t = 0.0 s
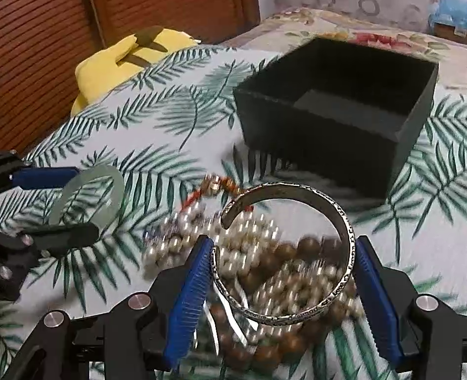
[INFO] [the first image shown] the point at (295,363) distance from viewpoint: 13.6cm
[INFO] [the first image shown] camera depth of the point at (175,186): 24.5cm
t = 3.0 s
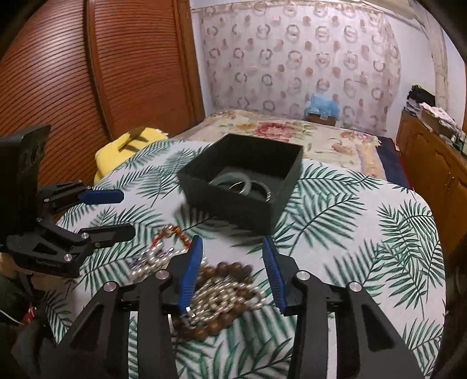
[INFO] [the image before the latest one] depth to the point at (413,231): 16.8cm
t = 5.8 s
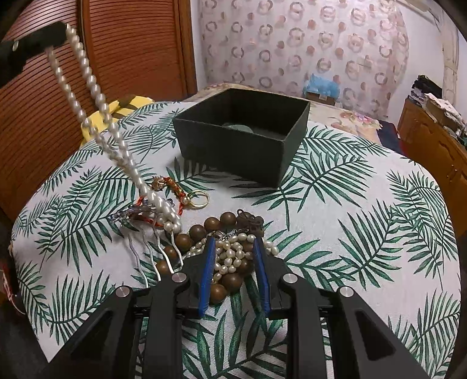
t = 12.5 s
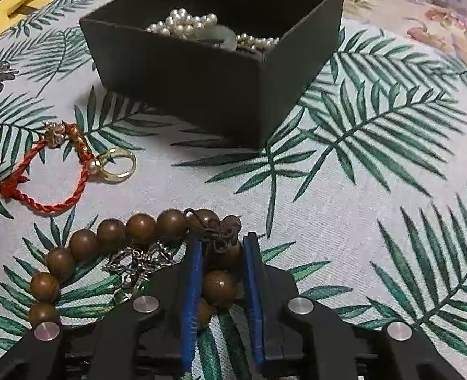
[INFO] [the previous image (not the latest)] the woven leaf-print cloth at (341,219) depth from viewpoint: 15.4cm
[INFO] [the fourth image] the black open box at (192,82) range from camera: 15.0cm
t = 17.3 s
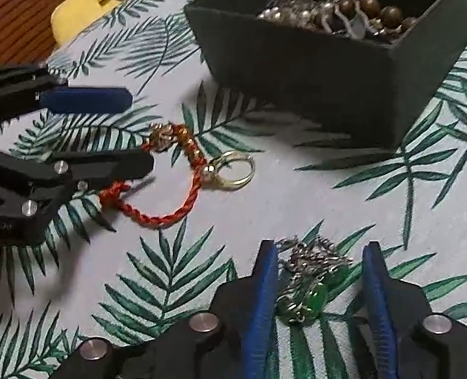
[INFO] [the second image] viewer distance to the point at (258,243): 19.5cm
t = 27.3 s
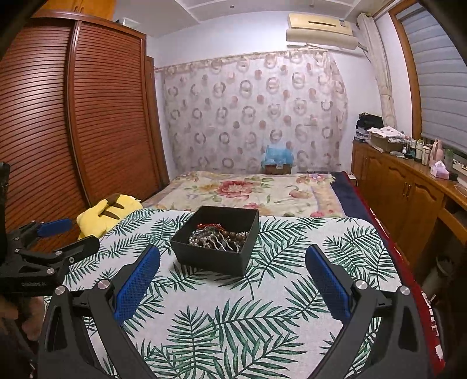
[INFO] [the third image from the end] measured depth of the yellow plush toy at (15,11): 50.9cm
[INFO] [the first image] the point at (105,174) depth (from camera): 22.4cm
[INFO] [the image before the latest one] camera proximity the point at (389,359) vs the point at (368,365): The point at (389,359)
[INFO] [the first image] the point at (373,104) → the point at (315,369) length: 23.9cm
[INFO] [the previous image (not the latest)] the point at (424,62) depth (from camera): 13.5cm
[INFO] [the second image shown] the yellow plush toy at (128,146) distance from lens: 64.6cm
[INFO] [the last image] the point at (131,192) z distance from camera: 112.6cm
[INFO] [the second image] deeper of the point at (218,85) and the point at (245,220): The point at (218,85)
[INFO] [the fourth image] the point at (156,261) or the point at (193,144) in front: The point at (156,261)
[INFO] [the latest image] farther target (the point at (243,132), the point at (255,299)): The point at (243,132)
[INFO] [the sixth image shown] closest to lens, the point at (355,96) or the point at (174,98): The point at (355,96)
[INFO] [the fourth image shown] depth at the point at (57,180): 16.1cm
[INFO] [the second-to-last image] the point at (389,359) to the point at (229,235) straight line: 9.7cm
